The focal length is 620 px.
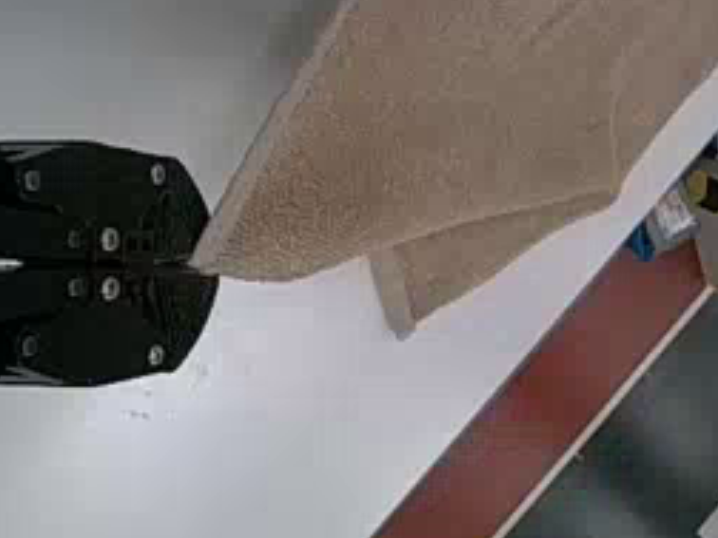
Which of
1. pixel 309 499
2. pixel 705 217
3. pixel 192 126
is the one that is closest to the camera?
pixel 192 126

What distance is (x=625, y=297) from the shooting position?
235.4cm

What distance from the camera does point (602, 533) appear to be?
12.190 feet

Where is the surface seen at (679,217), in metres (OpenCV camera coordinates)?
(1.073, -0.172, 1.963)

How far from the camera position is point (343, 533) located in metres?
0.50

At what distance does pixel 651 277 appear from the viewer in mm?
2387

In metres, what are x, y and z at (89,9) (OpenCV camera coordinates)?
(-0.098, -0.095, 0.236)

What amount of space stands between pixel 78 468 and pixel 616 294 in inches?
89.73

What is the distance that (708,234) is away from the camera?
89.75 inches

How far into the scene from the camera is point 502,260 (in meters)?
0.42

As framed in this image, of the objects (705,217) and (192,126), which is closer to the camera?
(192,126)

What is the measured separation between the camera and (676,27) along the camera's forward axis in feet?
1.33

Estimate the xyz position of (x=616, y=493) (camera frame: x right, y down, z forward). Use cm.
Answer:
(151.3, 132.2, 349.6)

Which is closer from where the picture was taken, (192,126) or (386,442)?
(192,126)

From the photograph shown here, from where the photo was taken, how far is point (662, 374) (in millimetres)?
2992

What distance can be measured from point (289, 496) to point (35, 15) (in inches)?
13.02

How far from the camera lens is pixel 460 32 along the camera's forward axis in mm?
307

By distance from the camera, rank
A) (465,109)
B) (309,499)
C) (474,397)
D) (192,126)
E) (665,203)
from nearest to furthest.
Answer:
(192,126) < (465,109) < (309,499) < (474,397) < (665,203)

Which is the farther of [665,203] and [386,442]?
[665,203]

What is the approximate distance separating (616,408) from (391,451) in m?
2.73

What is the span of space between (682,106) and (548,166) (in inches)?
6.73

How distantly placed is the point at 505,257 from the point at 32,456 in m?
0.30

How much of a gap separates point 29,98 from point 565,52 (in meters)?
0.28
